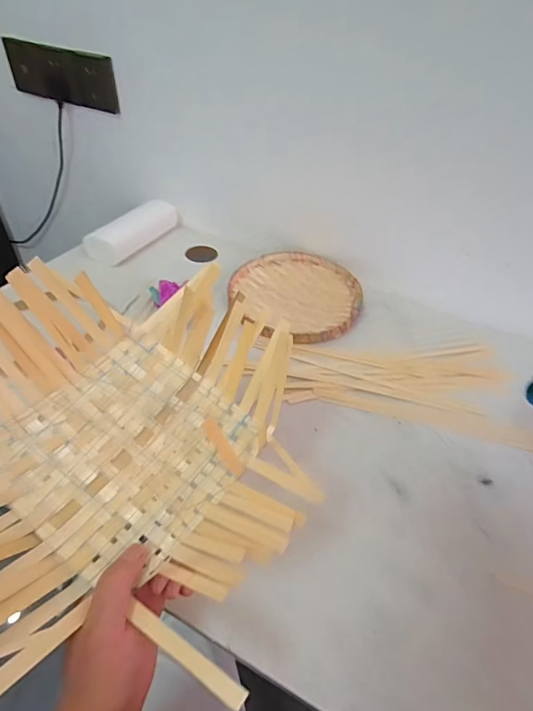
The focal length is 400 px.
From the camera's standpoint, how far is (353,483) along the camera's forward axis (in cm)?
43.7

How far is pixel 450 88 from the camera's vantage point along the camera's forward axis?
0.575m

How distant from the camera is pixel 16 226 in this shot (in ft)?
3.615

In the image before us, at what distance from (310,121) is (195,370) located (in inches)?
21.70

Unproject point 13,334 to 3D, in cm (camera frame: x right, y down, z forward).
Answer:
(-19.3, -1.6, 30.9)

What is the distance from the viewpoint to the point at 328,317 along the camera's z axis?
629mm

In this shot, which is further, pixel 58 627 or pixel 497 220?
pixel 497 220

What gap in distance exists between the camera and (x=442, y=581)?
376 mm

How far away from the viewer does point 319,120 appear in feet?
2.268

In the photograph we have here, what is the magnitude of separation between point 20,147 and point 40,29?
0.259 metres

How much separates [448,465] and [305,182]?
1.762ft

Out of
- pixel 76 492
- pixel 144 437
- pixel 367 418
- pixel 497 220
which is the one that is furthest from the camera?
pixel 497 220

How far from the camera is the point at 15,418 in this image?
0.311 meters

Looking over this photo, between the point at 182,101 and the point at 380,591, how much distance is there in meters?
0.874

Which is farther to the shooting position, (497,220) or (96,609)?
(497,220)

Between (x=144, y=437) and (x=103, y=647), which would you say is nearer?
(x=103, y=647)

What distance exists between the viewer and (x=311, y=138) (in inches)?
27.76

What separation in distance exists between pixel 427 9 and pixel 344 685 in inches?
30.57

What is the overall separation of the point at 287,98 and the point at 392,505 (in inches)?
26.17

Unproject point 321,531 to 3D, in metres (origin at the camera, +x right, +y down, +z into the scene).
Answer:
(0.054, 0.172, 0.395)

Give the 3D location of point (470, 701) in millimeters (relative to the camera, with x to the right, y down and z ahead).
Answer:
(160, 272, 317)

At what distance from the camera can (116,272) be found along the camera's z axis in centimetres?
68.2

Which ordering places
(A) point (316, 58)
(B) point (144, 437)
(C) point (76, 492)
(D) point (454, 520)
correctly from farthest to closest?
(A) point (316, 58), (D) point (454, 520), (B) point (144, 437), (C) point (76, 492)
